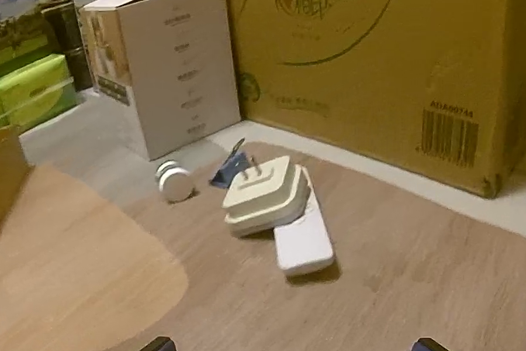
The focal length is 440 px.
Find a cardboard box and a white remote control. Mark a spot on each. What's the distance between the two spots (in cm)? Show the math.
Cardboard box: pixel (160, 54), depth: about 41.5 cm
White remote control: pixel (303, 242), depth: about 31.6 cm
Offset across the image: about 24.5 cm
Depth offset = 41.5 - 31.6 = 9.9 cm
Total distance = sqrt(offset across the image^2 + depth offset^2) = sqrt(24.5^2 + 9.9^2) = 26.4 cm
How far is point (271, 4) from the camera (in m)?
0.405
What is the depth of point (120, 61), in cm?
40.0
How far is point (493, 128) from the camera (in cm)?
32.8
